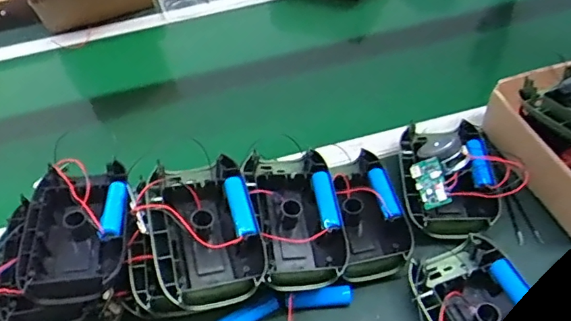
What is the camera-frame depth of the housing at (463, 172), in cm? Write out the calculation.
Opposite edges: (400, 177), (527, 177)
Real size across the line of sight ≈ 14.5 cm
Size in pixels = 527 − 400 = 127 px
Focal length ≈ 510 px
Distance from the camera = focal length × real size / size in pixels = 510 × 14.5 / 127 = 58.2 cm
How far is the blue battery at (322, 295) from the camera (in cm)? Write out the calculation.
Opposite edges: (292, 299), (353, 294)
Real size across the line of sight ≈ 6.2 cm
Size in pixels = √((353 − 292)² + (299 − 294)²) = 61 px
Distance from the camera = focal length × real size / size in pixels = 510 × 6.2 / 61 = 51.8 cm
